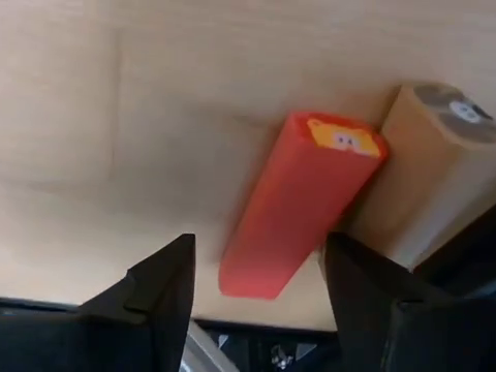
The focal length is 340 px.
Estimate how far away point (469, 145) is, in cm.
6.6
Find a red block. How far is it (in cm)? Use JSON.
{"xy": [329, 154], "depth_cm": 7.8}
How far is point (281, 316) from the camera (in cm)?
17.3
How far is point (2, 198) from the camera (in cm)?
10.9
